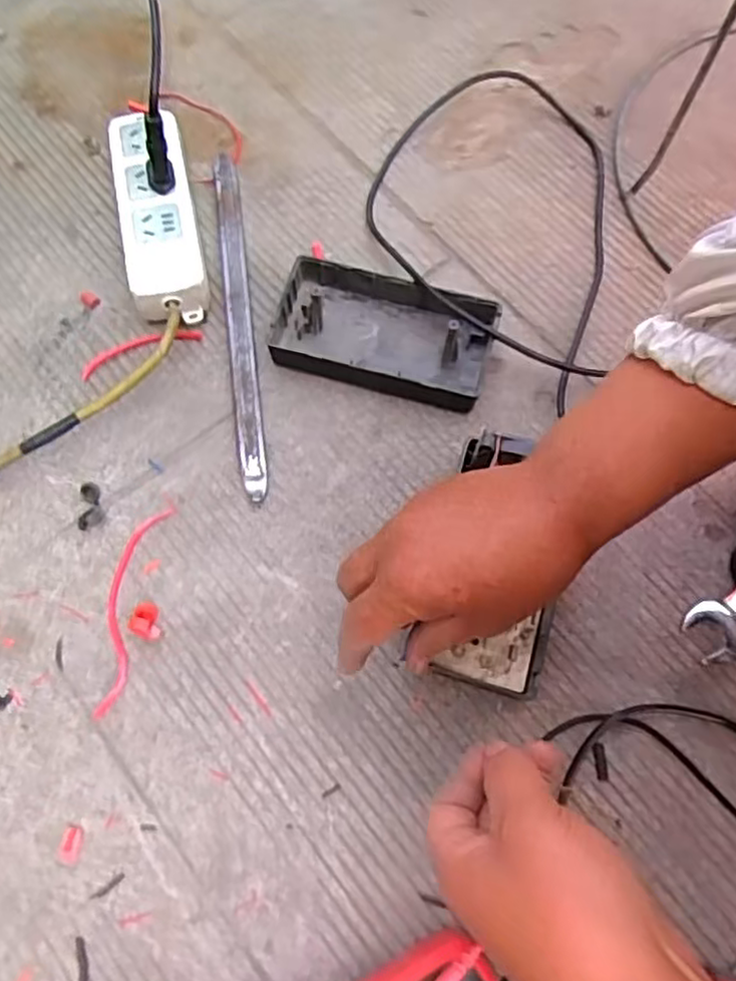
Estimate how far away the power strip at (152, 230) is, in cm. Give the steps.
Opposite edges: (133, 113), (165, 321)
Actual span ~ 15.8 cm
Span in pixels = sqrt((165 - 133)**2 + (321 - 113)**2) = 210 px
Focal length ~ 710 px
Depth = focal length * actual span / span in pixels = 710 * 15.8 / 210 = 53.4 cm
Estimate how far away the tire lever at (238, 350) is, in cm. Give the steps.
Opposite edges: (223, 154), (255, 504)
Actual span ~ 25.8 cm
Span in pixels = sqrt((255 - 223)**2 + (504 - 154)**2) = 351 px
Depth = focal length * actual span / span in pixels = 710 * 25.8 / 351 = 52.2 cm
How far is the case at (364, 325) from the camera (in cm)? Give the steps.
Opposite edges: (277, 306), (487, 360)
Actual span ~ 15.6 cm
Span in pixels = sqrt((487 - 277)**2 + (360 - 306)**2) = 217 px
Depth = focal length * actual span / span in pixels = 710 * 15.6 / 217 = 51.0 cm
